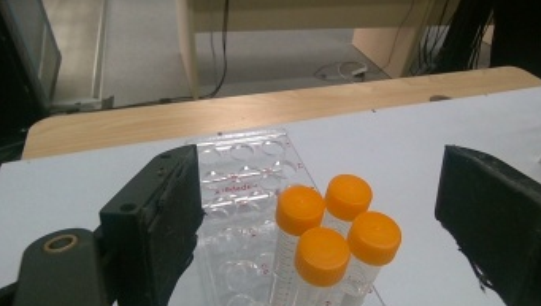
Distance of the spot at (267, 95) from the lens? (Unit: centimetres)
approx. 48.8 cm
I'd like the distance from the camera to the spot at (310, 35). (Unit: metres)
approx. 2.446 m
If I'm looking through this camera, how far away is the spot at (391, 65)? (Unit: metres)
approx. 1.932 m
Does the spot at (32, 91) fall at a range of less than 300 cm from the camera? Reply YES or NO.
YES
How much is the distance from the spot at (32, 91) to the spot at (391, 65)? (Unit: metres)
approx. 1.695 m
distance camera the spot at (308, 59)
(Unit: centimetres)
approx. 213.9 cm
